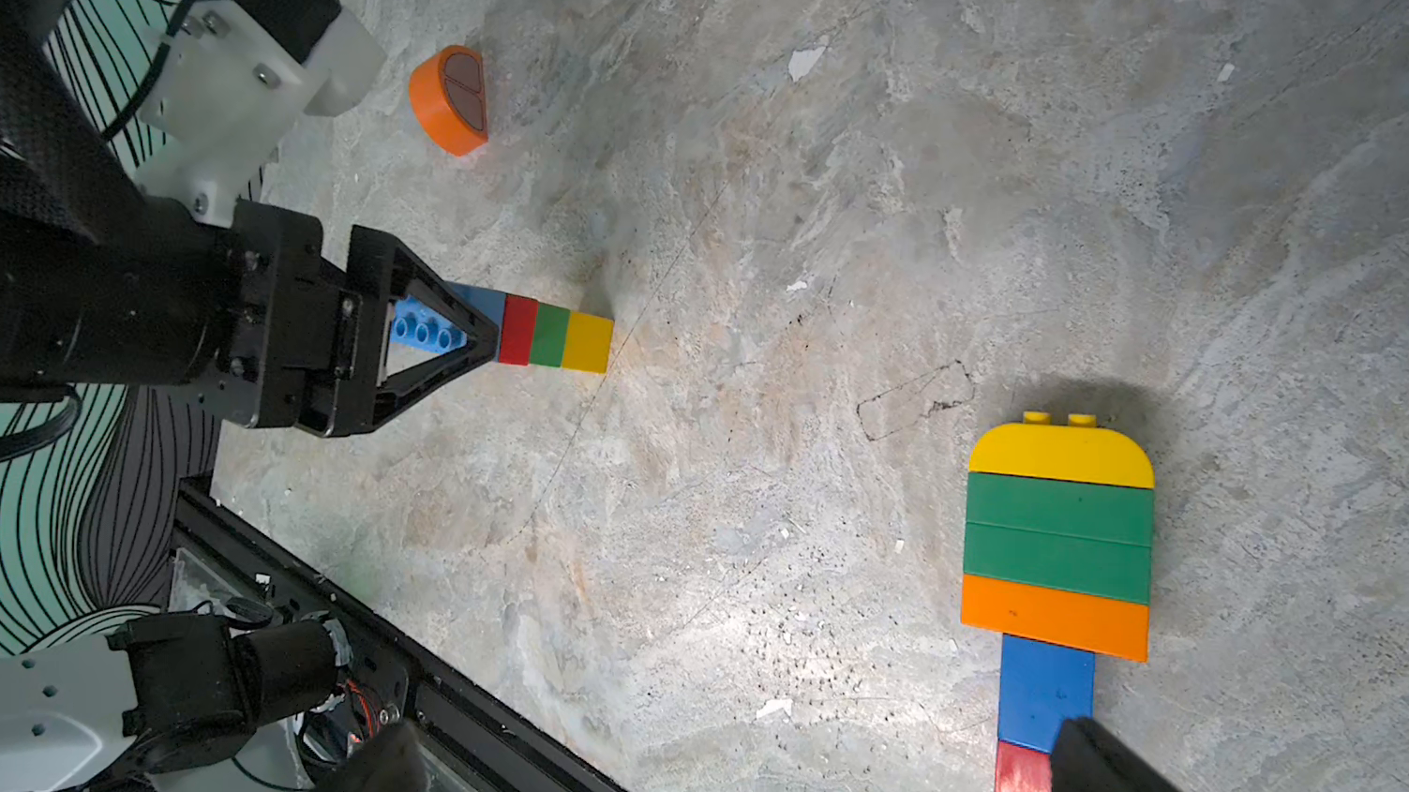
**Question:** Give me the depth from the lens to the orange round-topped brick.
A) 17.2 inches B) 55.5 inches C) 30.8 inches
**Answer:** A

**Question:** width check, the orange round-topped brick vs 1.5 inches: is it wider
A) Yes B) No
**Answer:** A

